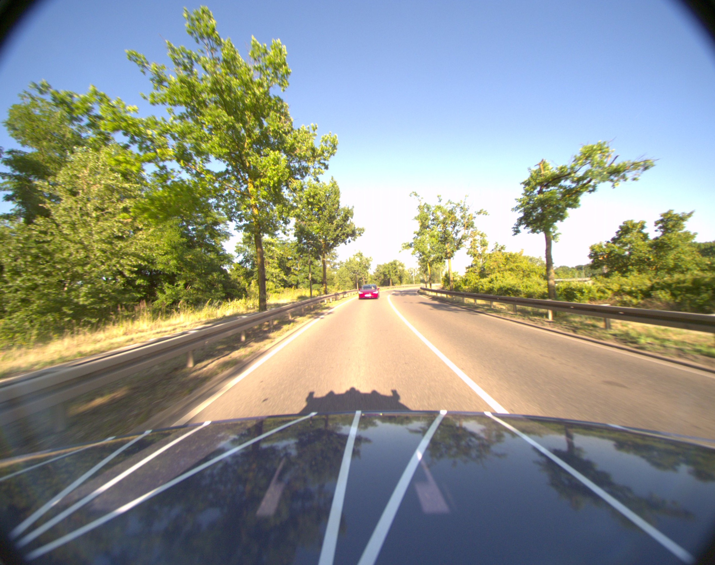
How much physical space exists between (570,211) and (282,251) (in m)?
37.5

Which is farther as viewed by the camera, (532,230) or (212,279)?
(212,279)

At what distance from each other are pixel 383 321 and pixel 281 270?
33.0 metres

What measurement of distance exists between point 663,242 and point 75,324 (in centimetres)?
2755

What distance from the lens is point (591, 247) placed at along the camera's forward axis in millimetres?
16529

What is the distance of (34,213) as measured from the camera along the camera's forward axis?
539 inches

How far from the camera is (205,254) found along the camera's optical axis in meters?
17.9

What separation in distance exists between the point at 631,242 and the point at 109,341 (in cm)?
2581

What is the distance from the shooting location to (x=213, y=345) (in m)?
4.84

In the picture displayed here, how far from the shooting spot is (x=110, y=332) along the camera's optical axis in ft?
29.3

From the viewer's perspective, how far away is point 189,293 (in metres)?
18.1

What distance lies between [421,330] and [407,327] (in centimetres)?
75

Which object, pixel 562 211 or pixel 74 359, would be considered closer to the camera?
pixel 74 359

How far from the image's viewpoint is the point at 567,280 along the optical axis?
43.7ft

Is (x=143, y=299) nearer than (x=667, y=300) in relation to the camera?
No

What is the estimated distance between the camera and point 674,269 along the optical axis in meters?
12.9

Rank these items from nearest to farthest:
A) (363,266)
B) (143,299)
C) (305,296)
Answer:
(143,299) < (305,296) < (363,266)

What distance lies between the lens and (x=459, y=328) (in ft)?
28.6

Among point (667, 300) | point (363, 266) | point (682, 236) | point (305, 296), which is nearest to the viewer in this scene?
point (667, 300)

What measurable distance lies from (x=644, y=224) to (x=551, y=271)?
516 inches

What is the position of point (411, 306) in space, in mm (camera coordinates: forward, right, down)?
(16796, 3524, 1429)

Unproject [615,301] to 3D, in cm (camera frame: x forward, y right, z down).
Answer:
(979, 1001, 63)

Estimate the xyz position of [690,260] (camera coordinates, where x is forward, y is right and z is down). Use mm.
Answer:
(13452, 17787, -1358)
